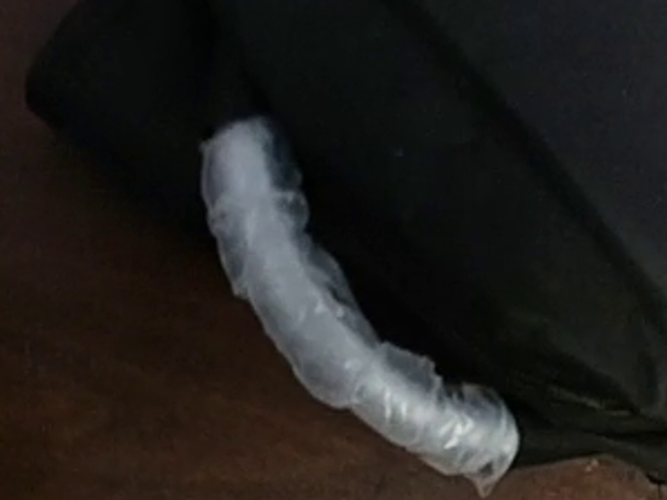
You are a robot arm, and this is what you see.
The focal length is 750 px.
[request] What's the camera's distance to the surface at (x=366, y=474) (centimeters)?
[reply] 20.9 centimeters
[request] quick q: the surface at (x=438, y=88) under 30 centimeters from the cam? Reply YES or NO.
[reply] YES
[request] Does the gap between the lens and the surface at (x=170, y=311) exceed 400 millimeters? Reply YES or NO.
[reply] NO
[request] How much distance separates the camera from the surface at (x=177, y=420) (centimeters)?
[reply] 20.1 centimeters
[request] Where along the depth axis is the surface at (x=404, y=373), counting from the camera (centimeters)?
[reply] 15.9 centimeters
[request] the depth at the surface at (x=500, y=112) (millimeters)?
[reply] 160 millimeters
